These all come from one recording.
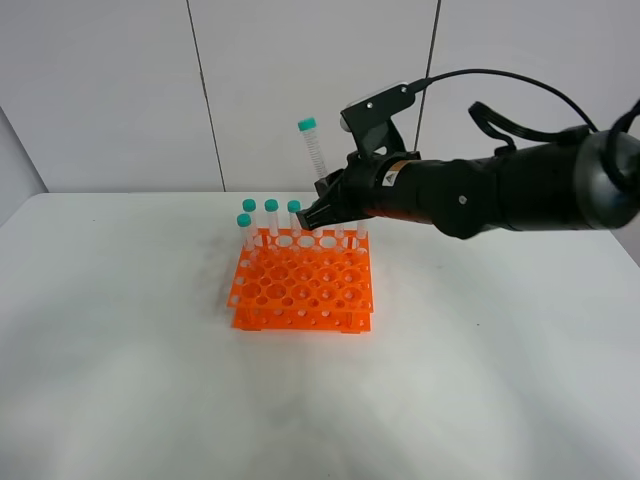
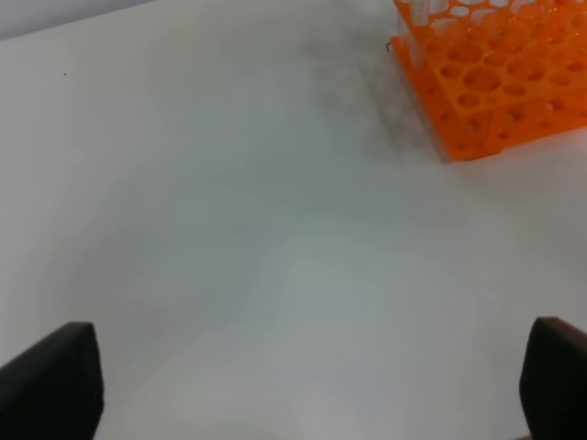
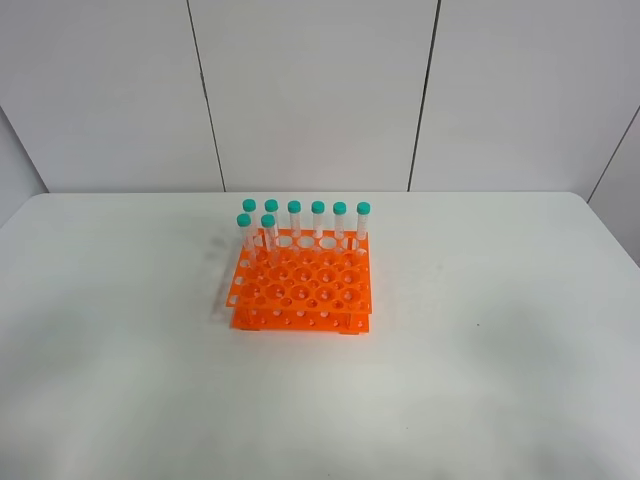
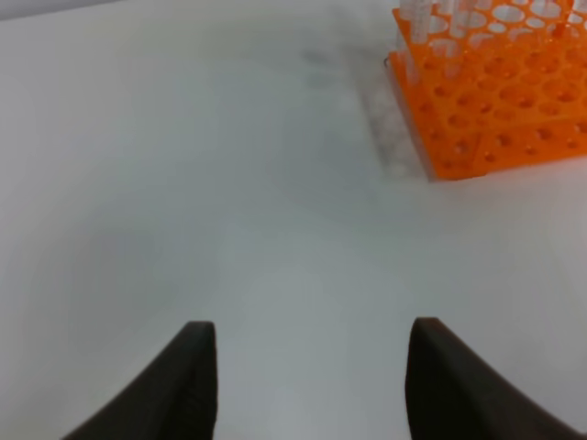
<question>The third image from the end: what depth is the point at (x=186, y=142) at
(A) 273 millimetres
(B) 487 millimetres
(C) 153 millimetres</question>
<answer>B</answer>
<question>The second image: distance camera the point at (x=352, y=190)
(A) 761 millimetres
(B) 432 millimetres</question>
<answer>B</answer>
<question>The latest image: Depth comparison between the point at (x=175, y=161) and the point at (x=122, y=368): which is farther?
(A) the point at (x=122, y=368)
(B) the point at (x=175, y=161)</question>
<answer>B</answer>
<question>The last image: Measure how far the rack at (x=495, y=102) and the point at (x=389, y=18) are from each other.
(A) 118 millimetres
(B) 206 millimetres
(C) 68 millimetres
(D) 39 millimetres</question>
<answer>B</answer>
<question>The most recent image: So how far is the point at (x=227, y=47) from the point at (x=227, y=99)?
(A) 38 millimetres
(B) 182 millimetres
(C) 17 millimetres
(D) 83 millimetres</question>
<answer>D</answer>
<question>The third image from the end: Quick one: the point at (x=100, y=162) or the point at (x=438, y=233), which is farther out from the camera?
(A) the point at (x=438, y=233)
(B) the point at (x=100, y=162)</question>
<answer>B</answer>
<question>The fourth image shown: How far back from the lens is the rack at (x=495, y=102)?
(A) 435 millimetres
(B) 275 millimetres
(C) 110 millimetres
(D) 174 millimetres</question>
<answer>A</answer>
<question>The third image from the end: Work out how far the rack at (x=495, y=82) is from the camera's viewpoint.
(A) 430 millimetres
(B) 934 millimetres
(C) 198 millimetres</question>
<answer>A</answer>
